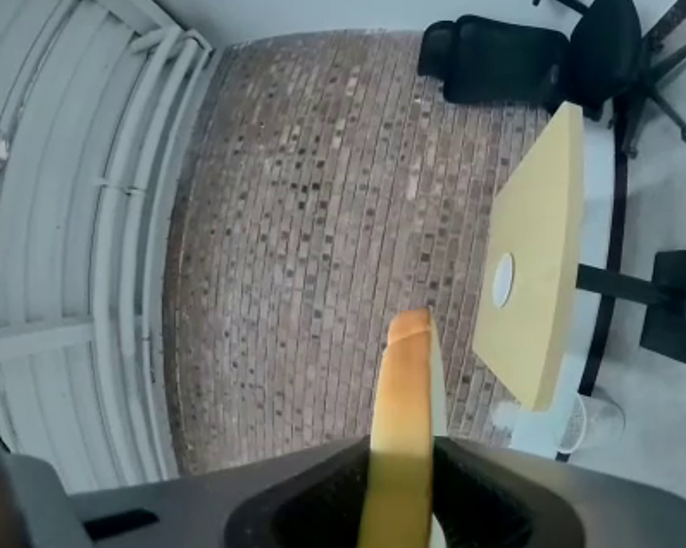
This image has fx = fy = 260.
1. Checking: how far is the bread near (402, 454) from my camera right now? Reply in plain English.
From the lens, the bread near (402, 454) is about 8.2 cm away.
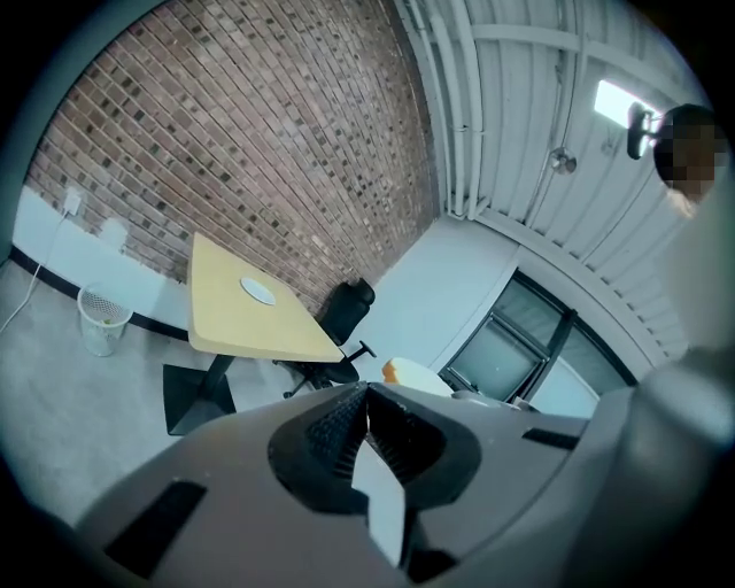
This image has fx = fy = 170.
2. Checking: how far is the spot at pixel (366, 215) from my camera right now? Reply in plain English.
From the lens, the spot at pixel (366, 215) is about 142.8 cm away.
